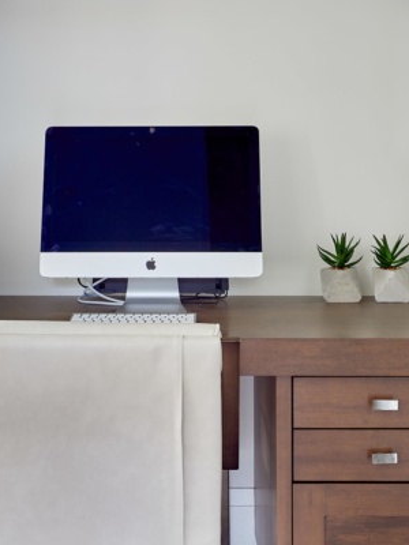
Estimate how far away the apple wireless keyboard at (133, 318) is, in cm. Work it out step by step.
Edge pixels: (70, 318), (196, 318)
Physical size ≈ 30.8 cm
Apparent size = 196 - 70 = 126 px
Focal length ≈ 630 px
Distance = focal length * physical size / apparent size = 630 * 30.8 / 126 = 154.0 cm
